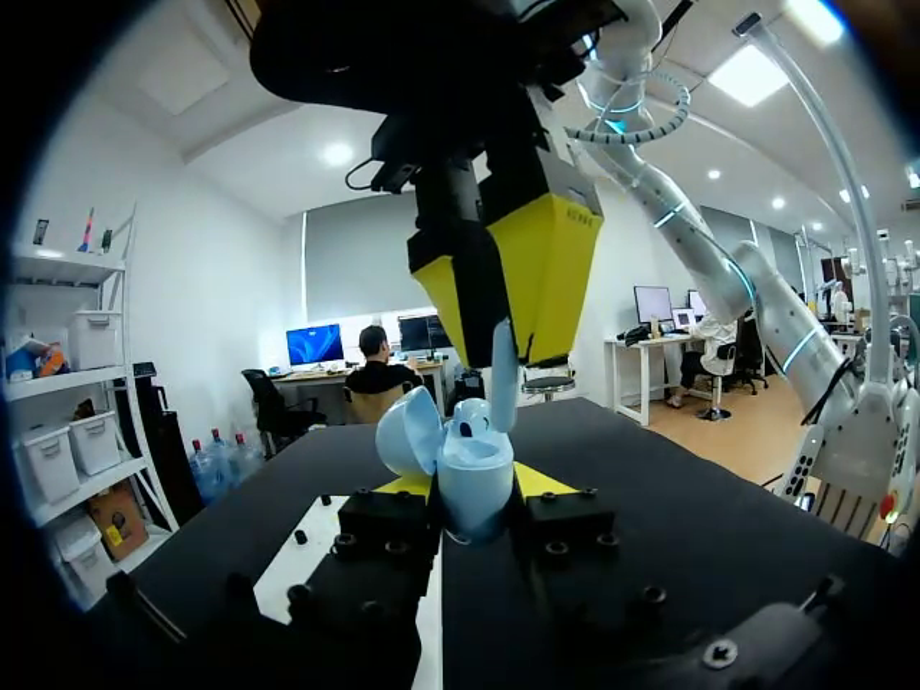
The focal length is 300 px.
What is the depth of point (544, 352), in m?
0.073
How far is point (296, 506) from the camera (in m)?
0.295
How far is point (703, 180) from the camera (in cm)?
224.2
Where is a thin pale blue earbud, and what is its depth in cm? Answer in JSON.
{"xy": [500, 377], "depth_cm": 8.1}
